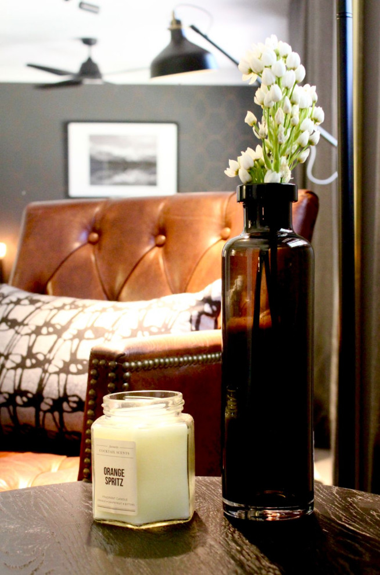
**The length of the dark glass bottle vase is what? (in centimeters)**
24 cm

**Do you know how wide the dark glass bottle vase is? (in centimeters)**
6 cm

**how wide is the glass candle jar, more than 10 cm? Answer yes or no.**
no

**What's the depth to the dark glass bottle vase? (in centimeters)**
65 cm

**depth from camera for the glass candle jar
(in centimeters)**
64 cm

